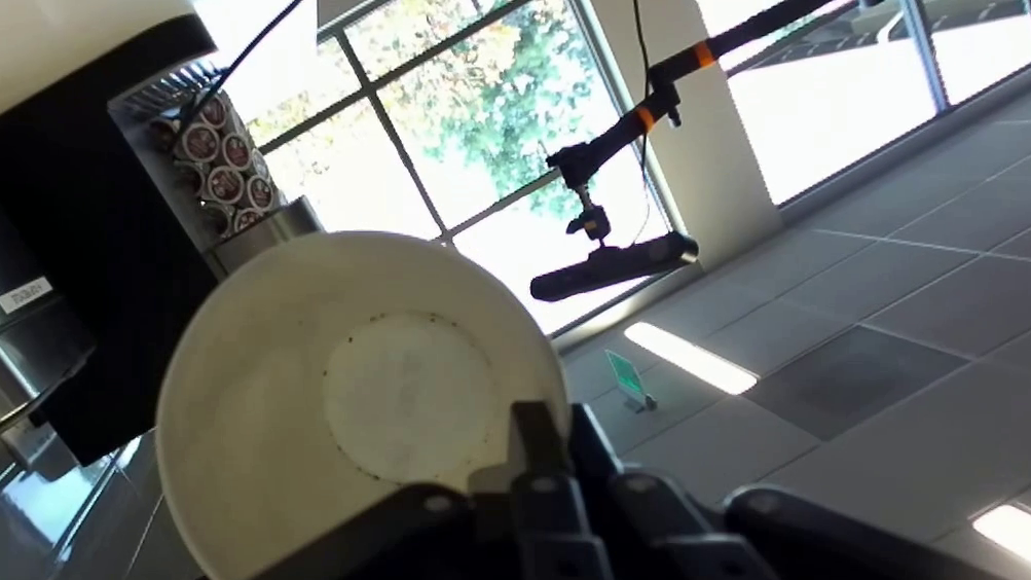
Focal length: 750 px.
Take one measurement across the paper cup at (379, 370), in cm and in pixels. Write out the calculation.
True size ≈ 9.3 cm
Opposite edges: (157, 452), (529, 316)
Size in the image = √((529 − 157)² + (452 − 316)²) = 396 px
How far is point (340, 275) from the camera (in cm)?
19.0
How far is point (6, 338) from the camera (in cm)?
47.6
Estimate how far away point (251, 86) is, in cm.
130.3
